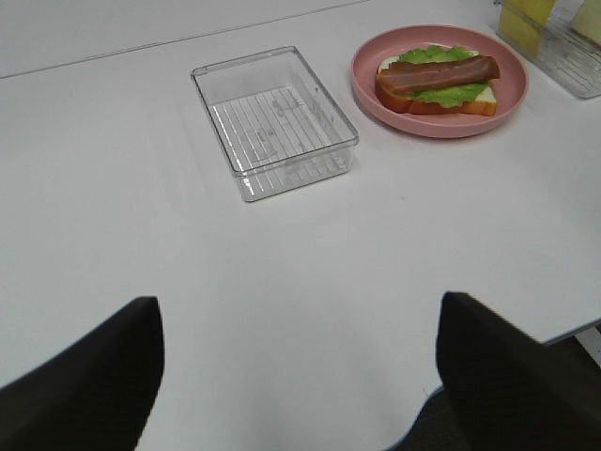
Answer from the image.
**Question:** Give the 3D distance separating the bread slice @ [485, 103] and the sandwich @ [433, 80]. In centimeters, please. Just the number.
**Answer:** 6.4

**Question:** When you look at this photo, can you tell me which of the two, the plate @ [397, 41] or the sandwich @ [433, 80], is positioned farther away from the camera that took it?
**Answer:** plate

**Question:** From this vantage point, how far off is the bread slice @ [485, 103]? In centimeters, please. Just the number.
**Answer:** 53.3

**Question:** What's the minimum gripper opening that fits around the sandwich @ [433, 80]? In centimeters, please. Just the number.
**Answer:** 13.6

